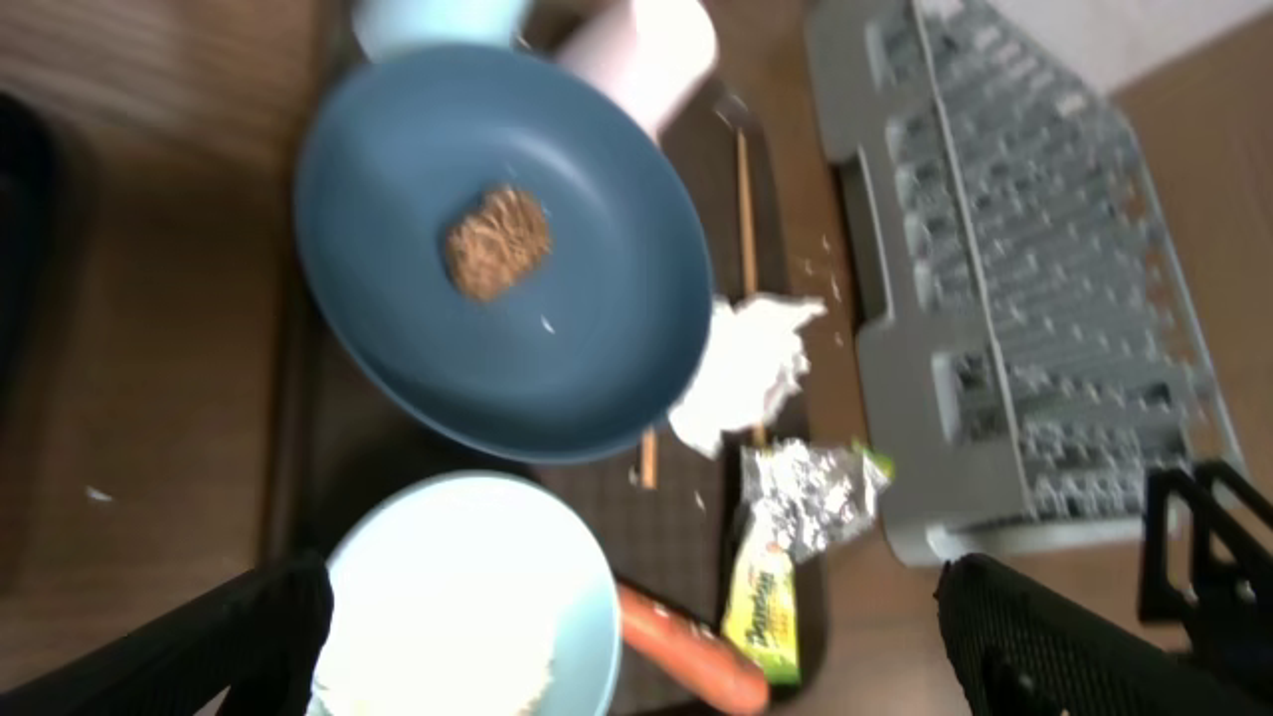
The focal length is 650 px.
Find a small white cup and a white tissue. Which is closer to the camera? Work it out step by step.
Small white cup: at (639, 52), depth ≈ 32.5 cm
White tissue: at (744, 384), depth ≈ 38.3 cm
Compare the depths: 32.5 < 38.3
Closer to the camera: small white cup
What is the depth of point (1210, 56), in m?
0.83
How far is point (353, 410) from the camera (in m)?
0.27
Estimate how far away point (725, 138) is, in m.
0.46
